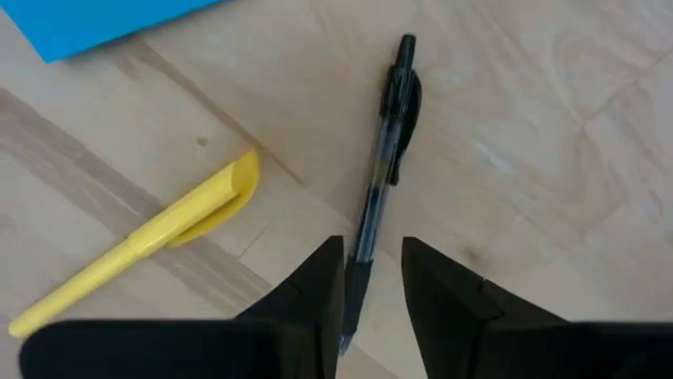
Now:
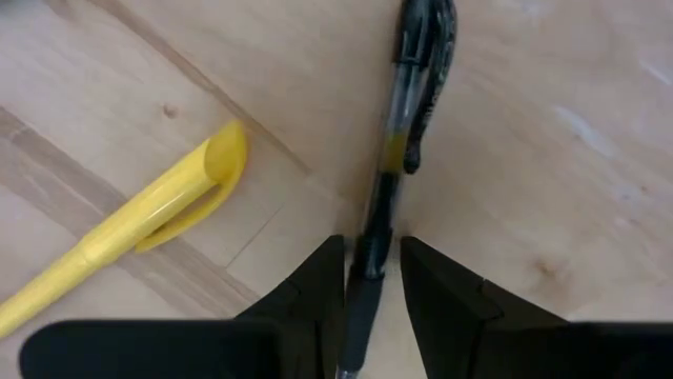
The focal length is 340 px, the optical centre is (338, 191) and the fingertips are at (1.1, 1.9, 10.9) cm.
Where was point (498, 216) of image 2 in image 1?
[440, 216]
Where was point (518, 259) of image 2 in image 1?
[454, 247]
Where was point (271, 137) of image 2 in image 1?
[278, 161]
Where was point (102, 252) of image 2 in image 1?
[146, 246]
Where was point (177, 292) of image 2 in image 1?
[198, 278]
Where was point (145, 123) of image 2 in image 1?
[183, 150]
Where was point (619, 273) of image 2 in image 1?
[522, 255]
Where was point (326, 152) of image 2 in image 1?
[317, 172]
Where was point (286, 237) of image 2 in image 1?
[287, 234]
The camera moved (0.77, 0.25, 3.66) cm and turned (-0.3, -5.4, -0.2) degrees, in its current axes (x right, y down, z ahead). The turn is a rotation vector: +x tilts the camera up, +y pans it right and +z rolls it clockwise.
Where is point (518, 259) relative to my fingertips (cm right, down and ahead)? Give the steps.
In image 1: (454, 247)
Lens distortion: small
With the camera's turn undone = (454, 247) rotated by (0.3, 5.4, 0.2) degrees = (491, 248)
Disparity in x = 491 - 518 = -27 px
Pixels from centre = 491 - 338 = 153 px
Depth = (focal length * move right - pixels from centre * move ahead) / disparity = (340 * 0.77 - 153 * 3.66) / (-27) = (261.8 - 559.98) / (-27) = -298.18 / (-27) = 11.0 cm
Right of the camera = (x - centre x) * depth / focal length = (518 - 338) * 11.0 / 340 = 5.8 cm
Down from the camera = (y - centre y) * depth / focal length = (259 - 191) * 11.0 / 340 = 2.2 cm
From the fingertips = (right, down, depth) - fingertips = (5.8, 2.2, 11.0) - (1.1, 1.9, 10.9) = (4.7, 0.3, 0.1) cm
Is that point where the fingertips would close? maybe
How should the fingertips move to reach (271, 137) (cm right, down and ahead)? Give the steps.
In image 1: (278, 161)
Lens distortion: small
With the camera's turn undone = (278, 161) rotated by (0.3, 5.4, 0.2) degrees = (311, 159)
Disparity in x = 311 - 271 = 40 px
Pixels from centre = 311 - 338 = -27 px
Depth = (focal length * move right - pixels from centre * move ahead) / disparity = (340 * 0.77 - (-27) * 3.66) / 40 = (261.8 - (-98.82)) / 40 = 360.62 / 40 = 9.0 cm
Right of the camera = (x - centre x) * depth / focal length = (271 - 338) * 9.0 / 340 = -1.8 cm
Down from the camera = (y - centre y) * depth / focal length = (137 - 191) * 9.0 / 340 = -1.4 cm
From the fingertips = (right, down, depth) - fingertips = (-1.8, -1.4, 9.0) - (1.1, 1.9, 10.9) = (-2.9, -3.3, -1.9) cm
Is that point where the fingertips would close? no
